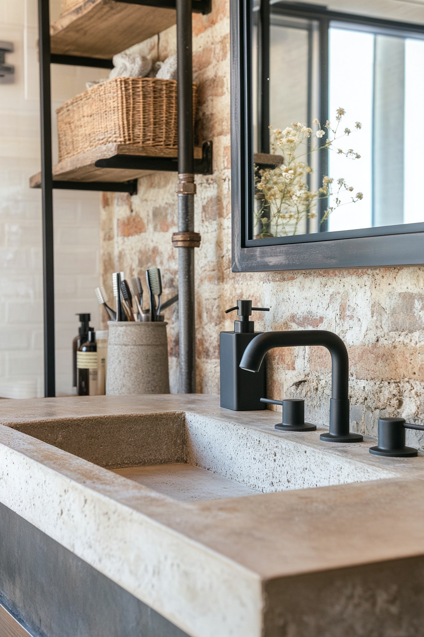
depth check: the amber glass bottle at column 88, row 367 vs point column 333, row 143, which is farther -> The amber glass bottle at column 88, row 367
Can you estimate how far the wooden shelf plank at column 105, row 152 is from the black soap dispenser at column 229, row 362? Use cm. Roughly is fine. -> 51 cm
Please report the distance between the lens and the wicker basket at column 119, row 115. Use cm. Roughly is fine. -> 209 cm
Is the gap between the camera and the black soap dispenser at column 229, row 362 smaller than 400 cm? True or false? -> True
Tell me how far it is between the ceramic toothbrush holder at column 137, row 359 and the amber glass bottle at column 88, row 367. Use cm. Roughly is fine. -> 22 cm
